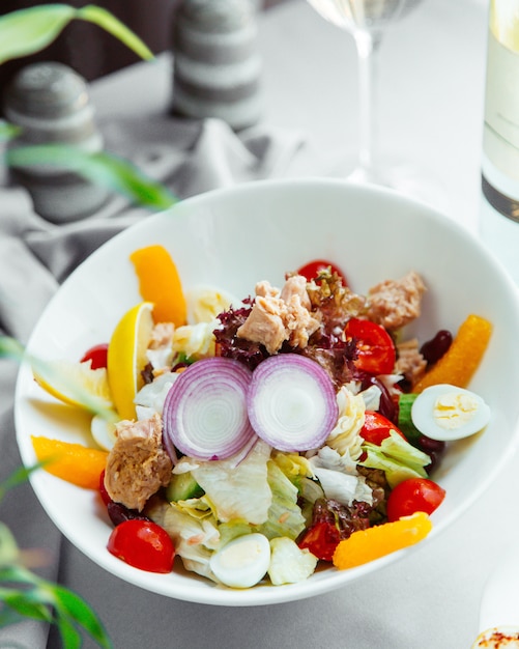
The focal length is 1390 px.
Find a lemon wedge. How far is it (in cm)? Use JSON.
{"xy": [128, 357], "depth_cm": 60.6}
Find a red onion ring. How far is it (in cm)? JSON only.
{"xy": [208, 410], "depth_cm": 56.2}
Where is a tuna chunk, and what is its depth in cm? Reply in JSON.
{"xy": [137, 462], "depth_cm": 55.5}
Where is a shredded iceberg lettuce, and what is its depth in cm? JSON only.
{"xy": [238, 485], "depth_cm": 55.1}
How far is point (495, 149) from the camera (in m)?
0.607
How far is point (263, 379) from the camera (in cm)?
55.5
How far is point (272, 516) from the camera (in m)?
0.556
